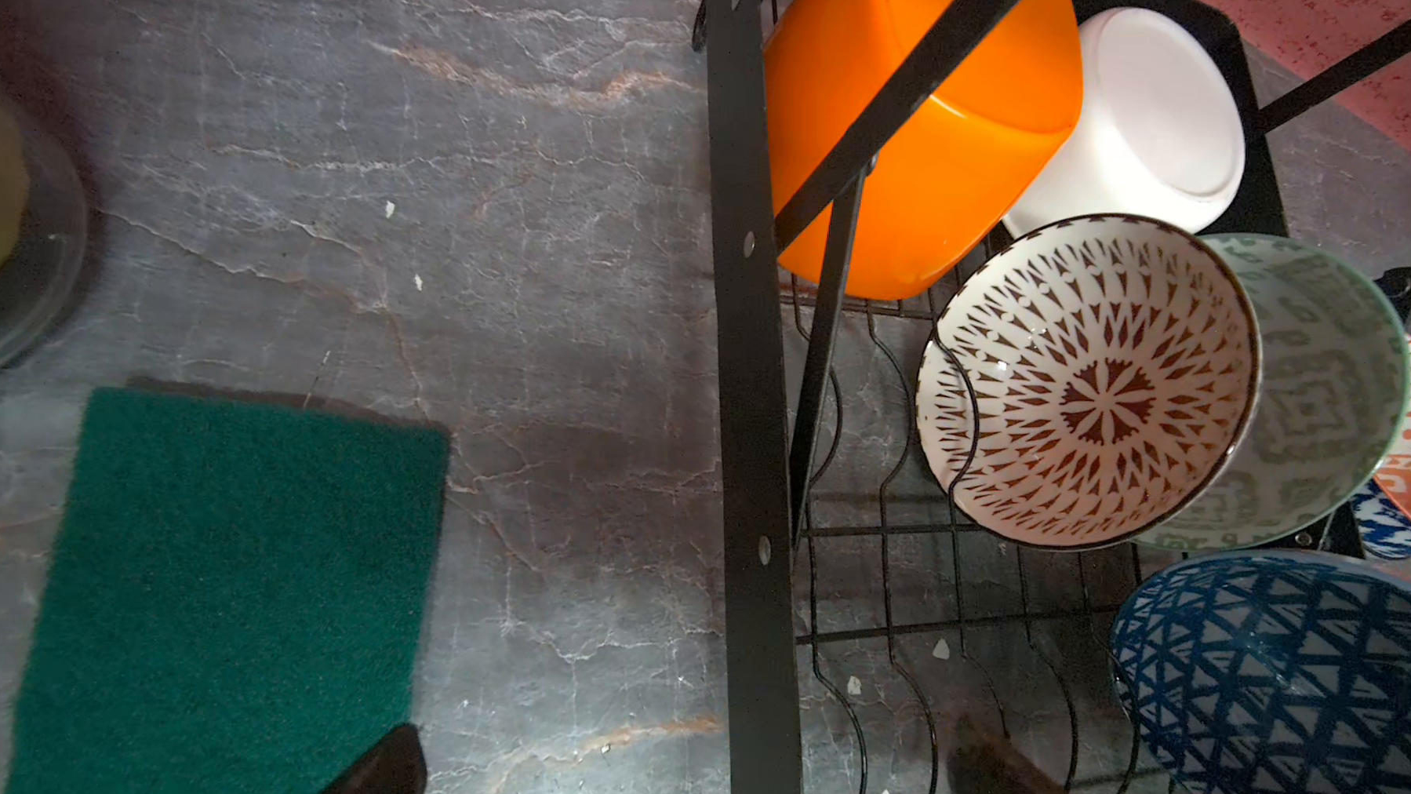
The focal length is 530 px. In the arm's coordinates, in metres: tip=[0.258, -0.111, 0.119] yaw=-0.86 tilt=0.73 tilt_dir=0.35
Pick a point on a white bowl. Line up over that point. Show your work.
White bowl: pixel (1155, 148)
Where the gripper would land: (590, 657)
Offset right in the image ~ 0.217 m
Offset up in the image ~ 0.191 m
Image right, in the arm's axes = (cos(yaw), sin(yaw)) = (cos(-0.86), sin(-0.86)) = (0.652, -0.758)
Image up, in the arm's axes = (-sin(yaw), cos(yaw)) = (0.758, 0.652)
Move = offset right * image right + offset up * image up = 0.217 * (0.652, -0.758) + 0.191 * (0.758, 0.652) = (0.286, -0.040) m
Target = tip + move = (0.258, -0.111) + (0.286, -0.040) = (0.544, -0.151) m
Distance to move = sqrt(0.286**2 + (-0.040)**2) = 0.289 m
Already lined up (within 0.02 m)? 0.289 >= 0.02, so no
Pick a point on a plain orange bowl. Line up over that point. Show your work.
Plain orange bowl: pixel (987, 129)
Where the gripper would land: (590, 657)
Offset right in the image ~ 0.098 m
Offset up in the image ~ 0.151 m
Image right, in the arm's axes = (cos(yaw), sin(yaw)) = (cos(-0.86), sin(-0.86)) = (0.652, -0.758)
Image up, in the arm's axes = (-sin(yaw), cos(yaw)) = (0.758, 0.652)
Move = offset right * image right + offset up * image up = 0.098 * (0.652, -0.758) + 0.151 * (0.758, 0.652) = (0.178, 0.024) m
Target = tip + move = (0.258, -0.111) + (0.178, 0.024) = (0.436, -0.087) m
Distance to move = sqrt(0.178**2 + 0.024**2) = 0.180 m
Already lined up (within 0.02 m)? 0.180 >= 0.02, so no
